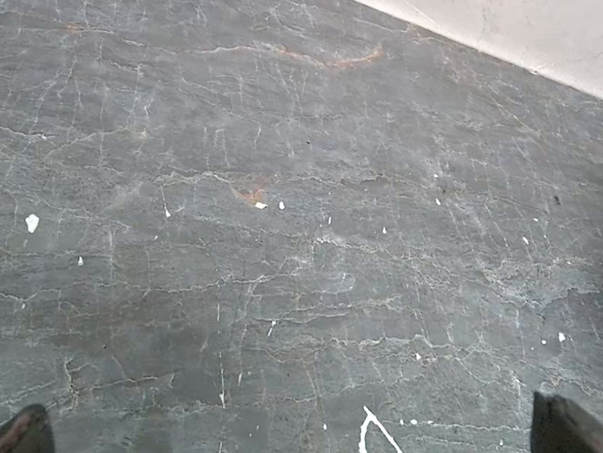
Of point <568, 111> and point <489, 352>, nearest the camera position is point <489, 352>.
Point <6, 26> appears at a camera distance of 13.0 inches.
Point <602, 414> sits 12.5 inches from the camera.
